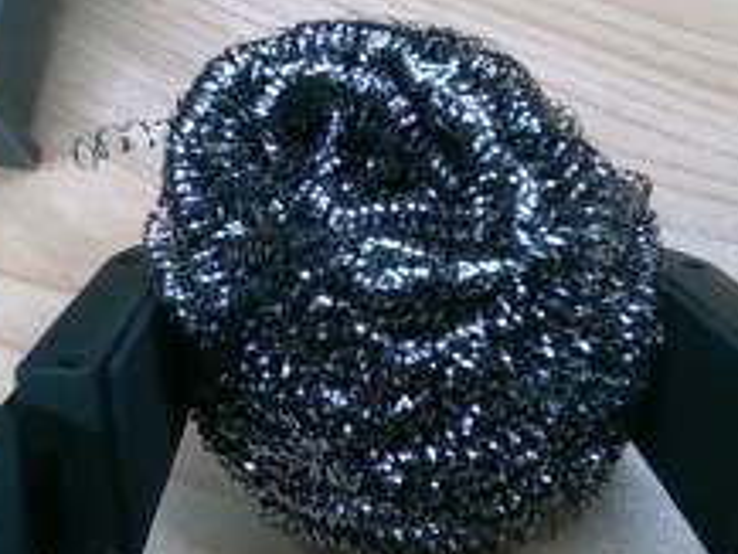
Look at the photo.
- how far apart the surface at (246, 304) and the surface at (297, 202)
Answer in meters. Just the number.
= 0.011
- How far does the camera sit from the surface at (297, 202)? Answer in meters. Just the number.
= 0.073
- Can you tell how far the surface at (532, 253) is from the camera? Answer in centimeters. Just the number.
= 7.0
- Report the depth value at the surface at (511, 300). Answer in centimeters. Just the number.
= 7.1
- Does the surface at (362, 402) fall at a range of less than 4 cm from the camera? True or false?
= False
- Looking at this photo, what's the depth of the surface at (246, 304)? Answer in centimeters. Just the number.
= 7.4
